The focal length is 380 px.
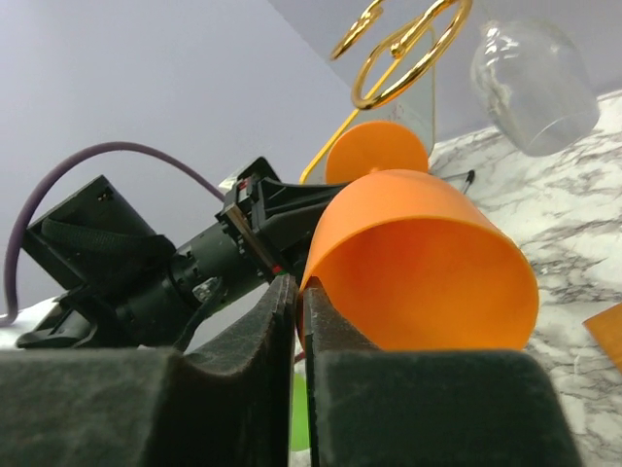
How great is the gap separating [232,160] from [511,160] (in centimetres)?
51.6

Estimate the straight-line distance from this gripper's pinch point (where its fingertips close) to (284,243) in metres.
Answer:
0.084

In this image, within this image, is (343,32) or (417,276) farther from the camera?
(343,32)

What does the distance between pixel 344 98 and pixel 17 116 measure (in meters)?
0.636

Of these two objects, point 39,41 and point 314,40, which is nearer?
point 39,41

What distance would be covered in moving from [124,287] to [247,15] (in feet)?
2.385

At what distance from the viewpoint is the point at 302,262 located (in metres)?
0.238

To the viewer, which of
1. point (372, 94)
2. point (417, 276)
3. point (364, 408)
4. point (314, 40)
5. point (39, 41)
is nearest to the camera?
point (364, 408)

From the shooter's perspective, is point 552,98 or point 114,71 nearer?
point 552,98

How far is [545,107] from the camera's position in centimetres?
27.1

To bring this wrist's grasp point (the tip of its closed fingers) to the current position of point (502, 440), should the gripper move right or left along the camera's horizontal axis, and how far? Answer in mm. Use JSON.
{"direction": "right", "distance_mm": 20}

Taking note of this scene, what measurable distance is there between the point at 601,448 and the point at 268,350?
0.334 meters

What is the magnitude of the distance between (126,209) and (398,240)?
18.2 cm

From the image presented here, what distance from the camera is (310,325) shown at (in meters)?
0.094

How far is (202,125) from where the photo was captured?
2.479 feet

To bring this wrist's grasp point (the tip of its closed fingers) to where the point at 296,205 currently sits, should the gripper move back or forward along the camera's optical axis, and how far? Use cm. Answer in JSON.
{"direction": "forward", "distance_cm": 9.7}

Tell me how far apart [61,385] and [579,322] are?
17.01 inches

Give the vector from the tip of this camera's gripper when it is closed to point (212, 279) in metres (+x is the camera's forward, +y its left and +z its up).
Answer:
(0.109, 0.063, -0.010)

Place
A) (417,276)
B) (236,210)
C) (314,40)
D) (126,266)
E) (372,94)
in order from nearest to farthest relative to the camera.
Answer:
1. (417,276)
2. (236,210)
3. (126,266)
4. (372,94)
5. (314,40)

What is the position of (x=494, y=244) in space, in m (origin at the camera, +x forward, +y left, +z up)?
(0.149, -0.071, -0.003)

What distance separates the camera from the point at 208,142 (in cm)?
76.1

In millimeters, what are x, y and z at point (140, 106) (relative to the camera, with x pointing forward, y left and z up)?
(706, 324, 242)

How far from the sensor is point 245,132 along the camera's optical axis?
793 millimetres

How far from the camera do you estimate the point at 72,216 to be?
23.1 centimetres

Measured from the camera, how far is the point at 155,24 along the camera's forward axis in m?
0.714

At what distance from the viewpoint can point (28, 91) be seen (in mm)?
629

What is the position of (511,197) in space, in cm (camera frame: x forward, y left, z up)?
(54.5, -28.5, 5.5)
